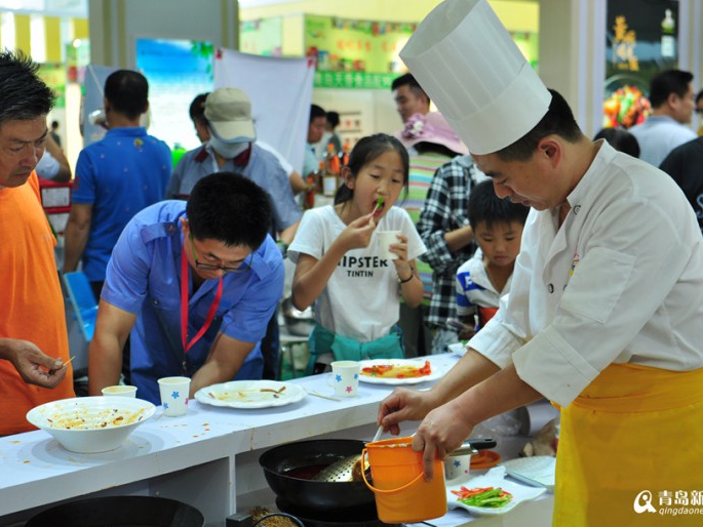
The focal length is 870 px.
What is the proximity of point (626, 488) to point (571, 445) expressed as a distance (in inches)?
5.9

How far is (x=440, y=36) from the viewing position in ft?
5.81

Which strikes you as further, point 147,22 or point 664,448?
point 147,22

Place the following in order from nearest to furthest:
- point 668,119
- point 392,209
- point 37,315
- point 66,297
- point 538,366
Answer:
point 538,366
point 37,315
point 392,209
point 66,297
point 668,119

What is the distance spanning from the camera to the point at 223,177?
2324 millimetres

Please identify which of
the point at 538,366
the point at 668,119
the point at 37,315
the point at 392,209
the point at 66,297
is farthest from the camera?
the point at 668,119

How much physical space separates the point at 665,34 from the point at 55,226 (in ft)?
17.4

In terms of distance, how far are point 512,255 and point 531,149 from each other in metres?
1.31

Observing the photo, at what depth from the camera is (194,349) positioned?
2.69m

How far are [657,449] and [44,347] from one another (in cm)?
152

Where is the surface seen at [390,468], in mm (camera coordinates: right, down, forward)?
(76, 397, 1684)

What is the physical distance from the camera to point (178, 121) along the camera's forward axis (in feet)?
17.8

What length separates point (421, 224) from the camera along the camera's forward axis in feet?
12.3

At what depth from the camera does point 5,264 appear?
215 cm

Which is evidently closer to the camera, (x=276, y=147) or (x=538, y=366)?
(x=538, y=366)

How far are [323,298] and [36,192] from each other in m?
1.13

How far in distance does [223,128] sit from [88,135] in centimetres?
116

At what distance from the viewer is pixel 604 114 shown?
693 cm

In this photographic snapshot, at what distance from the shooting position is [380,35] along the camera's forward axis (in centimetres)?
998

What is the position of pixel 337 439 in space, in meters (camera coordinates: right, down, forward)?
(-0.04, 0.45, 2.23)

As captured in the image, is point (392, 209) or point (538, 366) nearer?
point (538, 366)

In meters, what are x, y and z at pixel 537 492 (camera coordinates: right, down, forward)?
(0.50, 0.62, 2.34)

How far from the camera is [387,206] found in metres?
3.08
